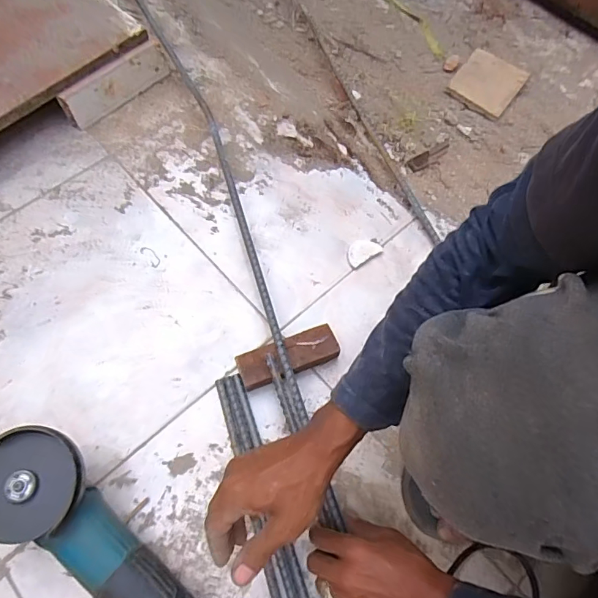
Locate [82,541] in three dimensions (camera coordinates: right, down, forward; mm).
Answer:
(-209, 234, 440)

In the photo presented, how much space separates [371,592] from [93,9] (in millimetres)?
904

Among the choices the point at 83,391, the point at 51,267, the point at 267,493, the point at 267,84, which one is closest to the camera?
the point at 267,493

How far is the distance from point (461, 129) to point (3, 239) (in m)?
0.737

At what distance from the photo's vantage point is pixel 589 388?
0.565ft

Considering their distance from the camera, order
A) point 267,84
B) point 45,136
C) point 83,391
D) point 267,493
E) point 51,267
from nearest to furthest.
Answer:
point 267,493 → point 83,391 → point 51,267 → point 45,136 → point 267,84

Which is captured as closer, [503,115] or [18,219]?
[18,219]

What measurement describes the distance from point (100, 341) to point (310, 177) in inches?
15.57

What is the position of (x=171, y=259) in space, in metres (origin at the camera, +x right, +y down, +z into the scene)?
(-0.183, -0.056, 0.654)

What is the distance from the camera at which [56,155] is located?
72.1 cm

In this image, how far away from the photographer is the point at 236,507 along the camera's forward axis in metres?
0.359

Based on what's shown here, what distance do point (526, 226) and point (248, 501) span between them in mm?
286

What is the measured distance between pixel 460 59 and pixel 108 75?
0.621 meters

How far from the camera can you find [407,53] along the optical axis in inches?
33.16

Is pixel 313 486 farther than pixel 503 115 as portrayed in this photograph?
No

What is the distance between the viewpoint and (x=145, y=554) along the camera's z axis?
18.11 inches

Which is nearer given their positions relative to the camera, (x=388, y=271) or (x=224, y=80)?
(x=388, y=271)

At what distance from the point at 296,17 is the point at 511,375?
0.878m

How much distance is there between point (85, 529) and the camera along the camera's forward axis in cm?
44.6

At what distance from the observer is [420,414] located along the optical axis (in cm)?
21.7

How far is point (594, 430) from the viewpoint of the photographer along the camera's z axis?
166mm

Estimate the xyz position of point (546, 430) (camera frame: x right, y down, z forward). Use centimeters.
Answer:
(9.3, 5.0, 17.2)

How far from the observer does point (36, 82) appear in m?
0.688
